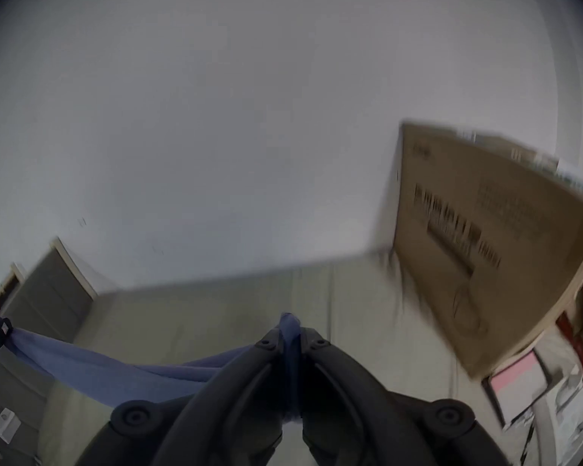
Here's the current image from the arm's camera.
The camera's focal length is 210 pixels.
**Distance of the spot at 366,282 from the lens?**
67 cm.

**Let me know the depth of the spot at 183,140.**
54 cm.

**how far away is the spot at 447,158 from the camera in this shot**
41 cm.

